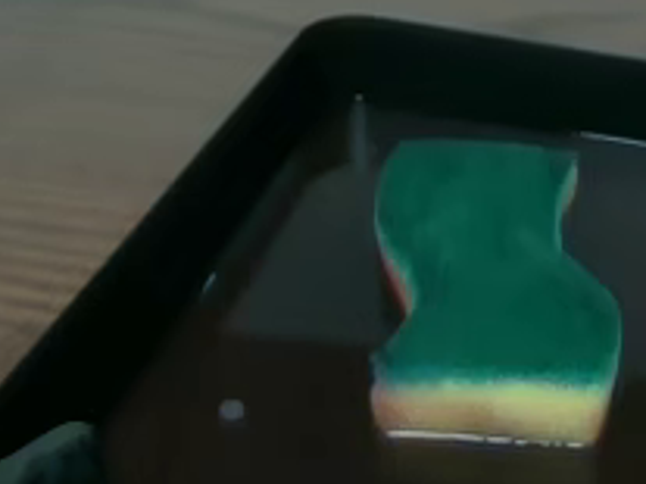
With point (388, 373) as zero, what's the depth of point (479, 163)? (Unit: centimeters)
6.8 centimeters
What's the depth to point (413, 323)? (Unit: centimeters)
30.6 centimeters
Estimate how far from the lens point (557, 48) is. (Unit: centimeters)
40.4 centimeters
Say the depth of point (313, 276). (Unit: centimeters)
36.5 centimeters
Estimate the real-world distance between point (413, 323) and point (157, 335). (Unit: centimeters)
8.7 centimeters
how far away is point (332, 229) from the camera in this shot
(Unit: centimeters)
38.3 centimeters
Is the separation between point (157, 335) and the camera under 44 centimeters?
yes
